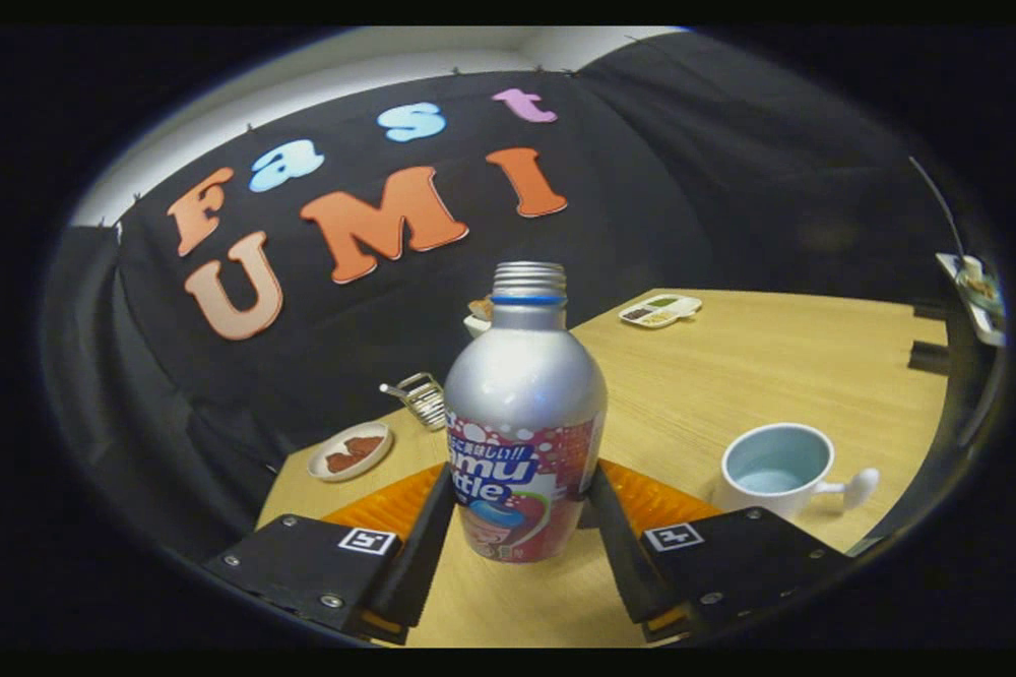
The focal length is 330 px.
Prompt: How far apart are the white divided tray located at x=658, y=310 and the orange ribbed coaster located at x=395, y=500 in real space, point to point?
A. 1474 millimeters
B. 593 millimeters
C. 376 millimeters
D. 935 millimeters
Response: B

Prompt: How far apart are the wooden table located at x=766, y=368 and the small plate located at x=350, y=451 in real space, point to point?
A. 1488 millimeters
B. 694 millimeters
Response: B

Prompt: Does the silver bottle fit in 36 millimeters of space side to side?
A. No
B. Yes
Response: A

